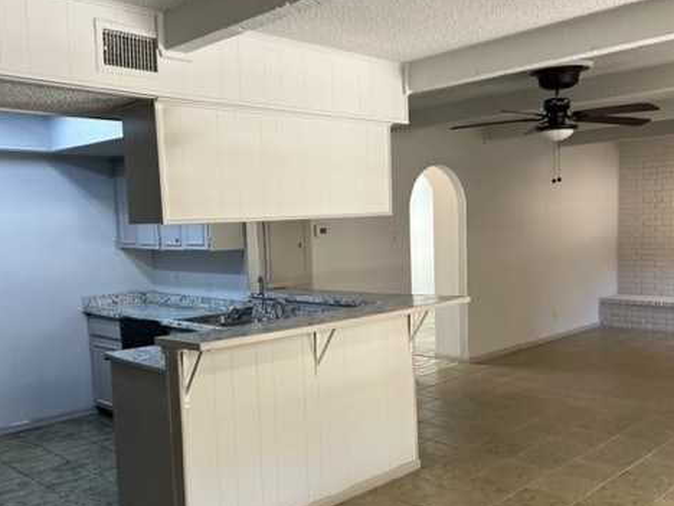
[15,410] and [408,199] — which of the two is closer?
[15,410]

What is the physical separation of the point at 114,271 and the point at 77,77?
3189 millimetres

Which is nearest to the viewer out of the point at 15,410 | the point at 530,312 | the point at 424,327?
the point at 15,410

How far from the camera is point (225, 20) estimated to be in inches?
103

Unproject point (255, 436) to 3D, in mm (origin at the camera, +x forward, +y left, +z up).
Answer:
(3209, 393, -882)

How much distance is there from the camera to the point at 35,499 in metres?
3.70

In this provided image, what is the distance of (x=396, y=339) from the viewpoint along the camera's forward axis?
155 inches

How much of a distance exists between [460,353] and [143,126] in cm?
483

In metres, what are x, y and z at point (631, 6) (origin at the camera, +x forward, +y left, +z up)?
(3.13, -1.32, 1.11)

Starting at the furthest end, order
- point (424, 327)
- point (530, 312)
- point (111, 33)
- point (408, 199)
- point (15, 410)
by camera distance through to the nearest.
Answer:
point (424, 327), point (530, 312), point (408, 199), point (15, 410), point (111, 33)

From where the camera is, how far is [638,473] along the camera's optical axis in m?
3.88

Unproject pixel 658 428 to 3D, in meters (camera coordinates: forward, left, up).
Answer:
(4.70, -2.24, -1.22)

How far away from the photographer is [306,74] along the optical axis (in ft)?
11.7

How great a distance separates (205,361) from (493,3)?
1.98 metres

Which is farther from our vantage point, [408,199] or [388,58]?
[408,199]

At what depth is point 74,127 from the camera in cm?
478

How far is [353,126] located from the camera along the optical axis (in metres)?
3.92

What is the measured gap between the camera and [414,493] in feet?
12.0

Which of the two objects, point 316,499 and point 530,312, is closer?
point 316,499

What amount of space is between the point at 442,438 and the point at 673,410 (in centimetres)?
191

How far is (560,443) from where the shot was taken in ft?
14.6

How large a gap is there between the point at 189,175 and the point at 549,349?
18.4 feet

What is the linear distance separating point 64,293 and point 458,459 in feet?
10.7
